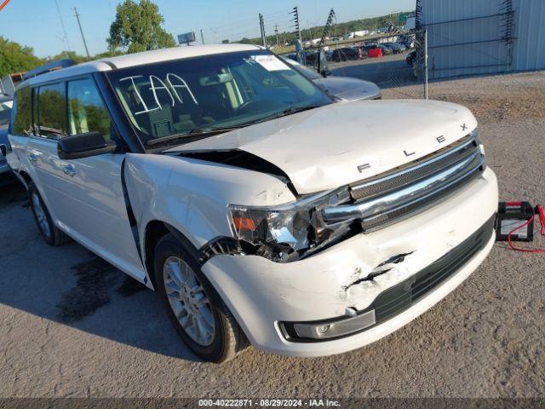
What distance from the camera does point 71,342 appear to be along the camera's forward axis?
11.3 feet

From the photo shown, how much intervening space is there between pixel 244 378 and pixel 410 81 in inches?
679

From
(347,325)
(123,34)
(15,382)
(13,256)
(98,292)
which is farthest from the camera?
(123,34)

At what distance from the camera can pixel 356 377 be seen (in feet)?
8.74

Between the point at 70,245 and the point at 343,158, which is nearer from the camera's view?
the point at 343,158

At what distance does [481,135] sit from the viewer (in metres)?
8.01

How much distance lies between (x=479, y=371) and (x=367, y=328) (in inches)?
30.6

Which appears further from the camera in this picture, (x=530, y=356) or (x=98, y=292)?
(x=98, y=292)

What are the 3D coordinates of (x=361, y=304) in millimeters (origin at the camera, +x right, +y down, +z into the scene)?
(426, 479, 2244)

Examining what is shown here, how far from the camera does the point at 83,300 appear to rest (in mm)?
4020

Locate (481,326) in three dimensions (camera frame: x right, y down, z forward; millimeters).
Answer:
(1310, 766, 2936)

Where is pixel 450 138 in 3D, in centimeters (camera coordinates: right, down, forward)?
(103, -38, 273)

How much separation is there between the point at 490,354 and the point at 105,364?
7.92 ft

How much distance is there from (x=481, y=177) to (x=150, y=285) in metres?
2.32

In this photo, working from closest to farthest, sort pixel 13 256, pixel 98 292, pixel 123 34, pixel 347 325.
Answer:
pixel 347 325 < pixel 98 292 < pixel 13 256 < pixel 123 34

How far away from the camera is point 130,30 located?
159ft

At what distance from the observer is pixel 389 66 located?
88.1 feet

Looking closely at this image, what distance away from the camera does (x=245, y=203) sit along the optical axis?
2188mm

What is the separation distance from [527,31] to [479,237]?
53.0 ft

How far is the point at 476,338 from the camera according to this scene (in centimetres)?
284

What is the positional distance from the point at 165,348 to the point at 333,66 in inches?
1187

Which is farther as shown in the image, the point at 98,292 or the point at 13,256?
the point at 13,256

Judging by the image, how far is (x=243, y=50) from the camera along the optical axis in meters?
4.09
